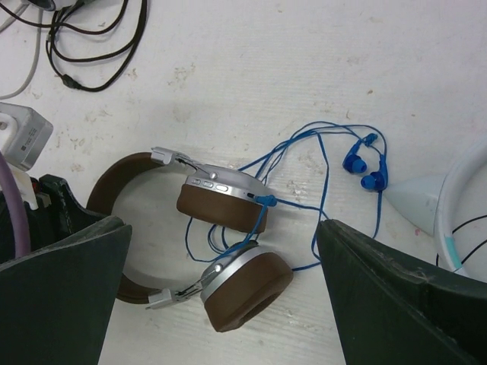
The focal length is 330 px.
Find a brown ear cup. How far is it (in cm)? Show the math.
Pixel: (249, 290)
Opposite edges: (211, 322), (284, 262)
Span in pixels = √((284 - 211)² + (322 - 262)²) = 94 px
Real span ≈ 7.3 cm
Depth = focal length × real span / span in pixels = 330 × 7.3 / 94 = 25.6 cm
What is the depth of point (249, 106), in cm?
34.3
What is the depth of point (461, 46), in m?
0.283
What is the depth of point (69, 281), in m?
0.095
